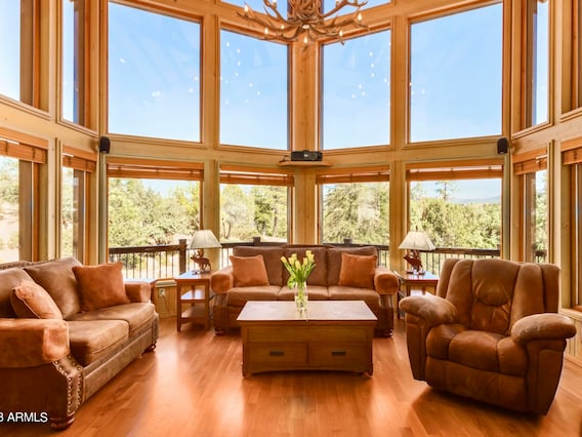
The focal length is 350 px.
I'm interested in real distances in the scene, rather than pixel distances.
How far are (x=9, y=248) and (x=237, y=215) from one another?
275cm

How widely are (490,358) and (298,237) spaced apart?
356 cm

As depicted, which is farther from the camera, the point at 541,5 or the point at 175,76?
the point at 175,76

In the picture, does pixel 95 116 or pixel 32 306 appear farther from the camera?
pixel 95 116

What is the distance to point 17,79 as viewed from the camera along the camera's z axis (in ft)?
11.7

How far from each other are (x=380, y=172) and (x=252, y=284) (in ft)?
8.17

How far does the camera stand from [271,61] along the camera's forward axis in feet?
18.3

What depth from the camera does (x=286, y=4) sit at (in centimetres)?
554

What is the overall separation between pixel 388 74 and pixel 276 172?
2254 millimetres

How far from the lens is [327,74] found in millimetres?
5595

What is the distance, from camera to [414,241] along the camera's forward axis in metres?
4.18

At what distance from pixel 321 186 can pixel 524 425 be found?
13.3ft

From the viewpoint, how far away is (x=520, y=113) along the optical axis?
4.26 m

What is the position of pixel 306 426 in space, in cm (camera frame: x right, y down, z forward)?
(10, 133, 222)

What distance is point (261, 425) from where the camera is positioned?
2.24 m

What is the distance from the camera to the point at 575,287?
11.2ft

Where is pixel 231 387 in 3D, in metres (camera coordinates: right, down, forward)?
(-0.47, 1.34, 2.77)

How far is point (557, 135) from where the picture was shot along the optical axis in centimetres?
348

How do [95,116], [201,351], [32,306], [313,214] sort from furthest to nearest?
1. [313,214]
2. [95,116]
3. [201,351]
4. [32,306]

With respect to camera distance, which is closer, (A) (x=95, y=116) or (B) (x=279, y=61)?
(A) (x=95, y=116)

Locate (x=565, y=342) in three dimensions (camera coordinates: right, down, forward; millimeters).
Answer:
(1759, 792, 2158)

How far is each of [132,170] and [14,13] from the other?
196 centimetres

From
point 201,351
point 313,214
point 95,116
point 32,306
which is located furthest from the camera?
point 313,214
